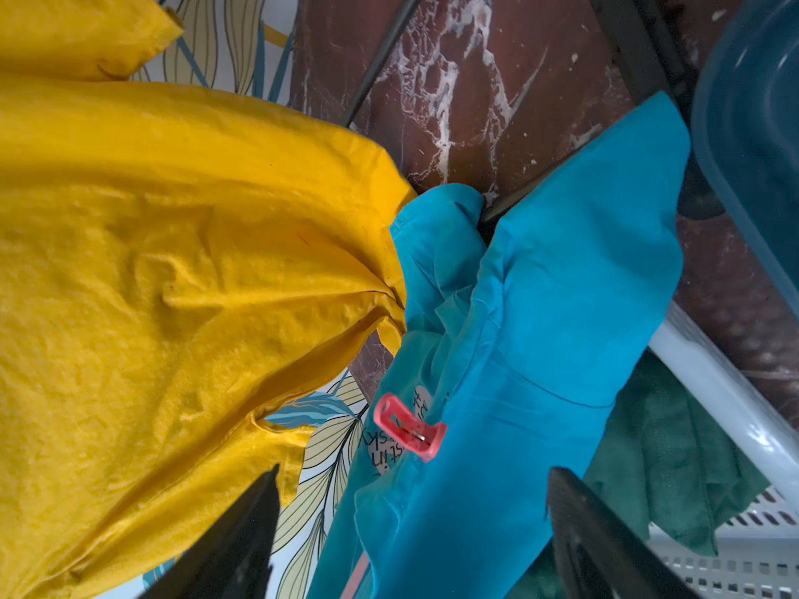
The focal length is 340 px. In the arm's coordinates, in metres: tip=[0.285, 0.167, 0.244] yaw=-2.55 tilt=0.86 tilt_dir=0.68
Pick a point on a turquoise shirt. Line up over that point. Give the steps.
Turquoise shirt: pixel (564, 291)
Going straight down, the gripper lands at: (610, 314)
Offset right in the picture ≈ -0.022 m
Offset up in the picture ≈ 0.005 m
Picture right, in the arm's axes = (cos(yaw), sin(yaw)) = (cos(-2.55), sin(-2.55)) = (-0.830, -0.558)
Picture up, in the arm's axes = (-sin(yaw), cos(yaw)) = (0.558, -0.830)
Move = offset right × picture right + offset up × picture up = -0.022 × (-0.830, -0.558) + 0.005 × (0.558, -0.830) = (0.021, 0.008) m
Target = tip + move = (0.285, 0.167) + (0.021, 0.008) = (0.306, 0.175) m
Length of the move = √(0.021² + 0.008²) = 0.022 m
Lined up before moving (within 0.02 m)? 0.022 ≥ 0.02, so no
